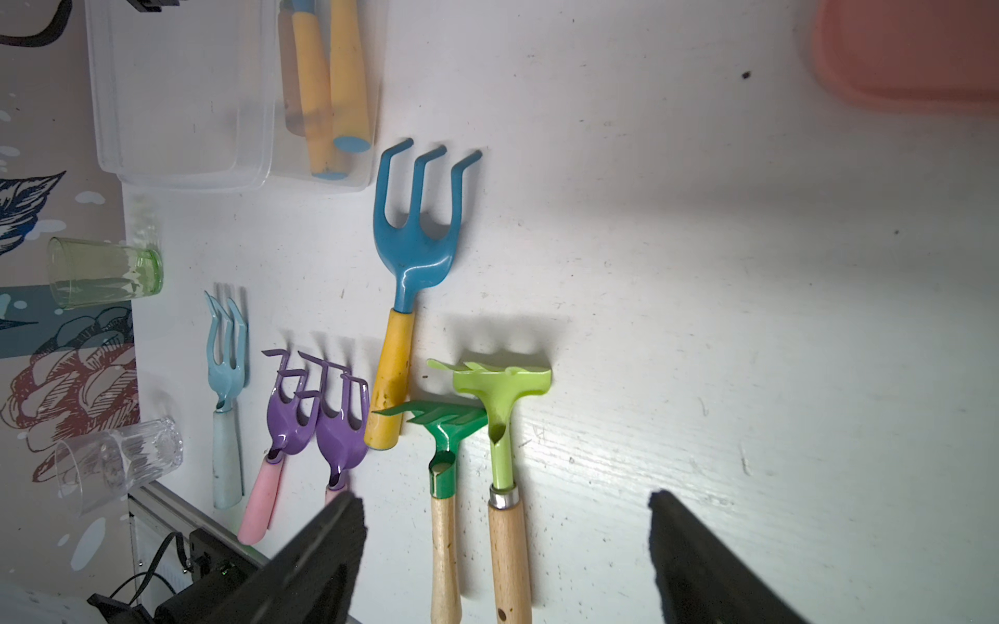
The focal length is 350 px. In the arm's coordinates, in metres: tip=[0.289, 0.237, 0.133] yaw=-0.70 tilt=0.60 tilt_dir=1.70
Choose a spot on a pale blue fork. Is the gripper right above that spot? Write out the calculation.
Pale blue fork: pixel (225, 387)
Going straight down, the gripper lands at: (596, 387)
Error right in the picture ≈ -0.391 m
Error up in the picture ≈ -0.051 m
Picture right, in the arm's axes = (cos(yaw), sin(yaw)) = (cos(-0.70), sin(-0.70)) = (0.765, -0.644)
Picture up, in the arm's axes = (-sin(yaw), cos(yaw)) = (0.644, 0.765)
Move = error right · picture right + error up · picture up = -0.391 · (0.765, -0.644) + (-0.051) · (0.644, 0.765) = (-0.332, 0.213) m
Target = tip + move = (0.289, 0.237) + (-0.332, 0.213) = (-0.043, 0.450) m
Length of the move = √((-0.332)² + 0.213²) = 0.394 m
Lined up (within 0.02 m)? 0.394 ≥ 0.02, so no
